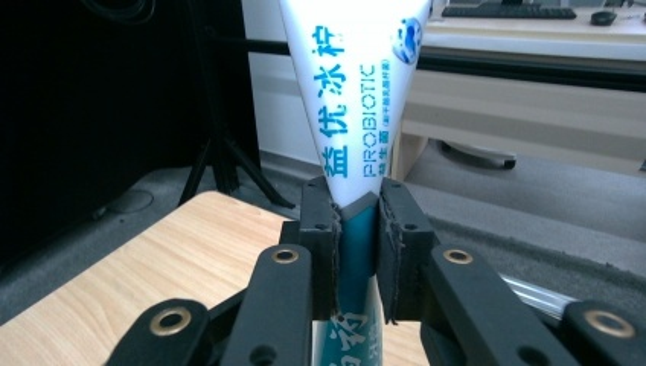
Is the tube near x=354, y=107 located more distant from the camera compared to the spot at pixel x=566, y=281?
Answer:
no
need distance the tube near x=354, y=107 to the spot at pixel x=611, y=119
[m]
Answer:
1.297m
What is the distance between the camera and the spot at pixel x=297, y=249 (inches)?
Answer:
2.9in
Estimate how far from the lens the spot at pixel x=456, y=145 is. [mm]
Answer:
1772mm
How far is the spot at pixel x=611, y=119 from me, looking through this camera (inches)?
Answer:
39.9in
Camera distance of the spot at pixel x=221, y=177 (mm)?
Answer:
1528mm
